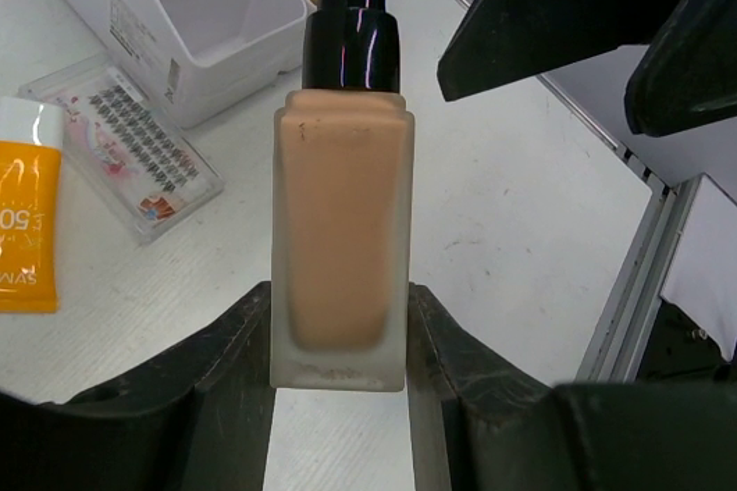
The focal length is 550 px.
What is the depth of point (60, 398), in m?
0.28
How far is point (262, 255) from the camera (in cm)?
35.6
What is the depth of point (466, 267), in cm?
42.3
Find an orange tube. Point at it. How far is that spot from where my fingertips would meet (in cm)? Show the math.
Where the fingertips would meet: at (342, 296), depth ≈ 14.9 cm
Orange tube: at (9, 278), depth ≈ 28.0 cm
Ahead = object depth - fingertip depth = 28.0 - 14.9 = 13.1 cm
Right of the fingertips ≈ -17.8 cm
Down from the fingertips ≈ 0.6 cm
Straight-line distance = √(ahead² + right² + down²) = √(13.1² + (-17.8)² + 0.6²) = 22.1 cm
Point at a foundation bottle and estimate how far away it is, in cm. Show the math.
Location: (342, 131)
Opposite edges: (274, 174), (410, 178)
Span in pixels = √((410 - 274)² + (178 - 174)²) = 136 px
True span ≈ 3.0 cm
Distance = focal length × true span / span in pixels = 550 × 3.0 / 136 = 12.1 cm
